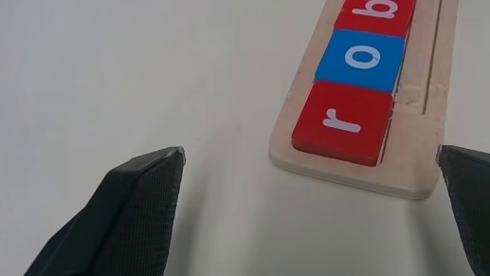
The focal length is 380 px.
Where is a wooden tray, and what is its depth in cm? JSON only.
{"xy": [407, 173], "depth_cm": 11.9}
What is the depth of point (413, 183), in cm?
11.7
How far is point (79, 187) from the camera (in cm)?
14.1
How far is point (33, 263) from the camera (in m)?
0.060
